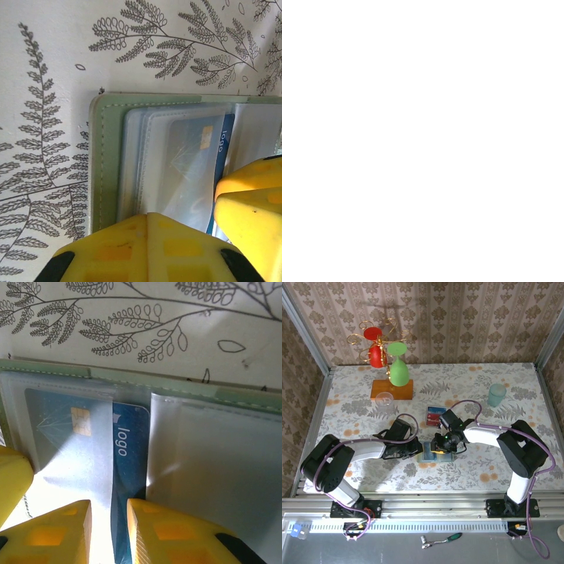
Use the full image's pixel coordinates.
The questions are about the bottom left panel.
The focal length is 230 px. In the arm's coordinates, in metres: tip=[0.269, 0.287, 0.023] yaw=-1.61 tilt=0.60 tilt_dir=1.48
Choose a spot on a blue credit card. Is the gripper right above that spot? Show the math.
Blue credit card: at (128, 439)
Where the gripper would land: (117, 503)
Offset right in the image: about 0.005 m
Offset up in the image: about 0.031 m
Image right, in the arm's axes = (cos(yaw), sin(yaw)) = (cos(-1.61), sin(-1.61)) = (-0.039, -0.999)
Image up, in the arm's axes = (-sin(yaw), cos(yaw)) = (0.999, -0.039)
Move = offset right * image right + offset up * image up = 0.005 * (-0.039, -0.999) + 0.031 * (0.999, -0.039) = (0.031, -0.006) m
Target = tip + move = (0.269, 0.287) + (0.031, -0.006) = (0.300, 0.281) m
Length of the move = sqrt(0.031^2 + (-0.006)^2) = 0.032 m
Lined up (within 0.02 m)? 0.032 >= 0.02, so no
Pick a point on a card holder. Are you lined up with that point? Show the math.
Card holder: at (224, 391)
Where the gripper would land: (117, 503)
Offset right in the image: about 0.032 m
Offset up in the image: about 0.051 m
Image right, in the arm's axes = (cos(yaw), sin(yaw)) = (cos(-1.61), sin(-1.61)) = (-0.039, -0.999)
Image up, in the arm's axes = (-sin(yaw), cos(yaw)) = (0.999, -0.039)
Move = offset right * image right + offset up * image up = 0.032 * (-0.039, -0.999) + 0.051 * (0.999, -0.039) = (0.050, -0.034) m
Target = tip + move = (0.269, 0.287) + (0.050, -0.034) = (0.319, 0.253) m
Length of the move = sqrt(0.050^2 + (-0.034)^2) = 0.060 m
Lined up (within 0.02 m)? 0.060 >= 0.02, so no
